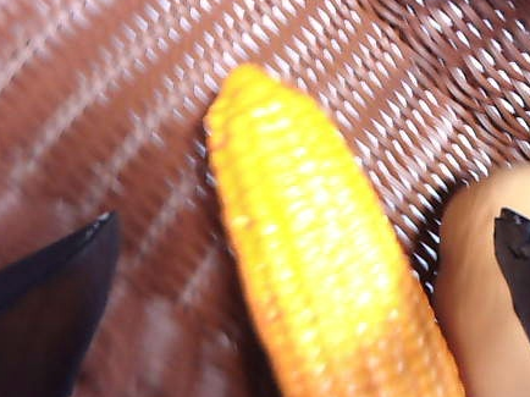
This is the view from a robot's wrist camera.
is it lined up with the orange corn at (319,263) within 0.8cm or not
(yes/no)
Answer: No
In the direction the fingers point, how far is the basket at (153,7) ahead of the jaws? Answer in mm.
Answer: ~83mm
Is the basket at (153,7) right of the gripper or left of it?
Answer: Left
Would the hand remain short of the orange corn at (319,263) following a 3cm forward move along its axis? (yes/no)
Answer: No
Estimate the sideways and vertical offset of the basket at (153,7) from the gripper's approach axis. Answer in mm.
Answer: Left: 55mm, then up: 39mm
